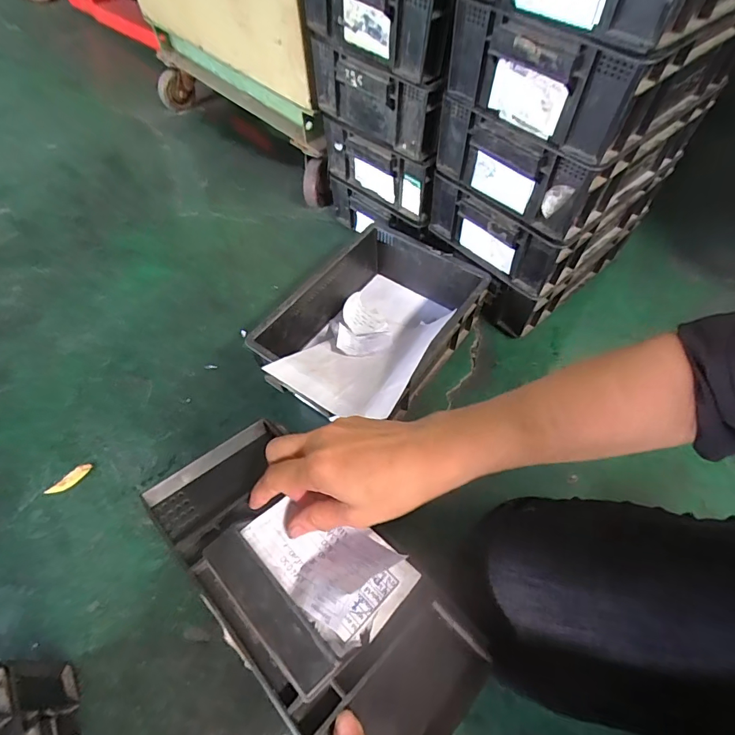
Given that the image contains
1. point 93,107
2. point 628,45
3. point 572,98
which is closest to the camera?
point 628,45

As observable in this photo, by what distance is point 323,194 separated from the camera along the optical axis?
98.1 centimetres

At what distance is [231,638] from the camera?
256 mm

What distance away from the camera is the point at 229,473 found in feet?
1.08

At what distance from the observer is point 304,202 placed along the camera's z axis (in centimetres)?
101.5

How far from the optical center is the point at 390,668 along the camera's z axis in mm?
261

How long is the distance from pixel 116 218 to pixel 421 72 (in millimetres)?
789

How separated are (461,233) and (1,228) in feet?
3.44

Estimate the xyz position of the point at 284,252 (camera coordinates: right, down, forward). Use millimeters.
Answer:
(-180, -249, 945)

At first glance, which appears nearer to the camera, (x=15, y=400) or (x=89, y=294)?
(x=15, y=400)

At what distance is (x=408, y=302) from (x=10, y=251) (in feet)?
2.92

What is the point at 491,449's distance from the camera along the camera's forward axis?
265mm

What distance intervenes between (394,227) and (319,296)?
0.21 m

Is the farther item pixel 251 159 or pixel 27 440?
pixel 251 159

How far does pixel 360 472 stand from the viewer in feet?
0.84

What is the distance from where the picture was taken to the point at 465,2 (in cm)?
50.3

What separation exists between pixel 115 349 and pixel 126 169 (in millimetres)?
622

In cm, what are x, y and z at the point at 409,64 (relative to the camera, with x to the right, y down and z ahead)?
(5.9, -42.9, 61.7)

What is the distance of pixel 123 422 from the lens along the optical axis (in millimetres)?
734

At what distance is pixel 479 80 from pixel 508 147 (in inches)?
3.54

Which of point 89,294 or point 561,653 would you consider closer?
point 561,653

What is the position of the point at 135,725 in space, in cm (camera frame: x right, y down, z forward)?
(-27.2, 42.1, 51.2)

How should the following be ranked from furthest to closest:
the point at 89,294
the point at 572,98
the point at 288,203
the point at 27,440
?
the point at 288,203, the point at 89,294, the point at 27,440, the point at 572,98
